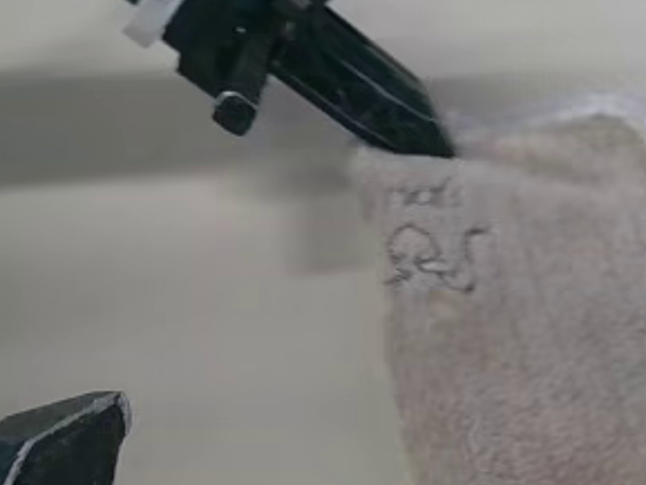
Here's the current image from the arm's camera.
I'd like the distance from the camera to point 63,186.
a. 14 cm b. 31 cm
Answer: b.
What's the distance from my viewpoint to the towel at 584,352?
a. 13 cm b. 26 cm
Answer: b.
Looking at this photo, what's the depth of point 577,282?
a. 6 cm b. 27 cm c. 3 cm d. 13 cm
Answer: b.
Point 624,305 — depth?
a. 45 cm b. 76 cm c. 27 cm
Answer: c.
